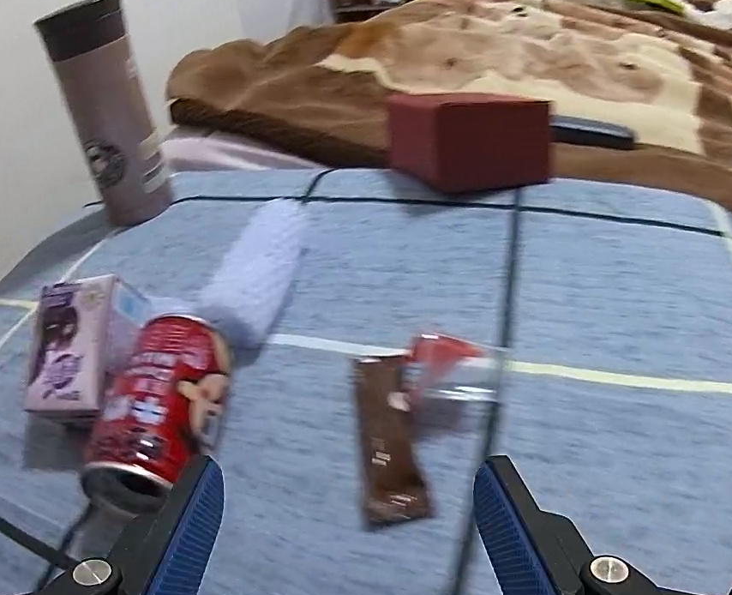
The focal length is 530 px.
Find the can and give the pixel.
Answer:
(163, 408)

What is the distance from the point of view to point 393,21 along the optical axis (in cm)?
89.1

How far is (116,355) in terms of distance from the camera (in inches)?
8.90

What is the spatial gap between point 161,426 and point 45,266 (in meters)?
0.298

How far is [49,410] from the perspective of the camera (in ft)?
0.696

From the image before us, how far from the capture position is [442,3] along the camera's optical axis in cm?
133.6

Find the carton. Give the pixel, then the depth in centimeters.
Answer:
[72, 352], 22.2 centimeters

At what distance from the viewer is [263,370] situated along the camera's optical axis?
0.263 meters

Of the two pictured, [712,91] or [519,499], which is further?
[712,91]

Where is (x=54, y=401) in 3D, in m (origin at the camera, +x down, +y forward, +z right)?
(0.046, 0.213, -0.145)

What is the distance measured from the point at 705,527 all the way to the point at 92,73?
468 millimetres

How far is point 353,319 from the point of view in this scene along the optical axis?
28.7 cm

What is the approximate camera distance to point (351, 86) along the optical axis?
2.402 feet

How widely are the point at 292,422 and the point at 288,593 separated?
0.273 ft

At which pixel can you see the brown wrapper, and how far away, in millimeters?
(387, 438), 212 millimeters

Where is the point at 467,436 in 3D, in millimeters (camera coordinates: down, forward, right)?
(58, 216, 43)

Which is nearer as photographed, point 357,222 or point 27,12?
point 357,222

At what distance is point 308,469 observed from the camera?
21.2 cm

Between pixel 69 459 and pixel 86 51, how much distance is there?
0.974 ft

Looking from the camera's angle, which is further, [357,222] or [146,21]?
[146,21]

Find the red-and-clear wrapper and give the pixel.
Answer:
(446, 363)
